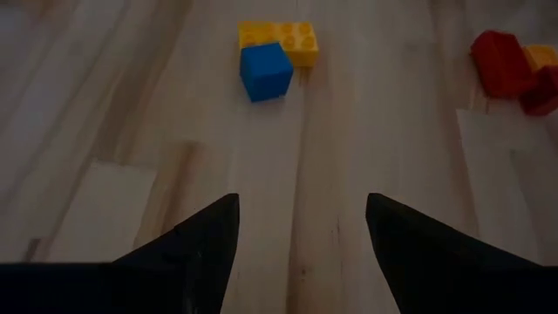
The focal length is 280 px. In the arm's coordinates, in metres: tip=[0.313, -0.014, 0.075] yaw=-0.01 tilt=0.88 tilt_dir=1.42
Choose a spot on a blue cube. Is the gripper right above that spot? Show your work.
Blue cube: pixel (266, 71)
Going straight down, the gripper lands at: (277, 251)
Offset right in the image ≈ -0.015 m
Offset up in the image ≈ 0.114 m
Image right, in the arm's axes = (cos(yaw), sin(yaw)) = (cos(-0.01), sin(-0.01)) = (1.000, -0.010)
Image up, in the arm's axes = (-sin(yaw), cos(yaw)) = (0.010, 1.000)
Move = offset right * image right + offset up * image up = -0.015 * (1.000, -0.010) + 0.114 * (0.010, 1.000) = (-0.014, 0.114) m
Goal = tip + move = (0.313, -0.014) + (-0.014, 0.114) = (0.299, 0.100) m
Distance to move = sqrt((-0.014)^2 + 0.114^2) = 0.115 m
Lined up (within 0.02 m)? 0.115 >= 0.02, so no
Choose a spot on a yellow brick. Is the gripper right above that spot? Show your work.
Yellow brick: pixel (281, 39)
Going straight down, the gripper lands at: (277, 251)
Offset right in the image ≈ -0.004 m
Offset up in the image ≈ 0.158 m
Image right, in the arm's axes = (cos(yaw), sin(yaw)) = (cos(-0.01), sin(-0.01)) = (1.000, -0.010)
Image up, in the arm's axes = (-sin(yaw), cos(yaw)) = (0.010, 1.000)
Move = offset right * image right + offset up * image up = -0.004 * (1.000, -0.010) + 0.158 * (0.010, 1.000) = (-0.002, 0.158) m
Goal = tip + move = (0.313, -0.014) + (-0.002, 0.158) = (0.311, 0.144) m
Distance to move = sqrt((-0.002)^2 + 0.158^2) = 0.158 m
Lined up (within 0.02 m)? 0.158 >= 0.02, so no
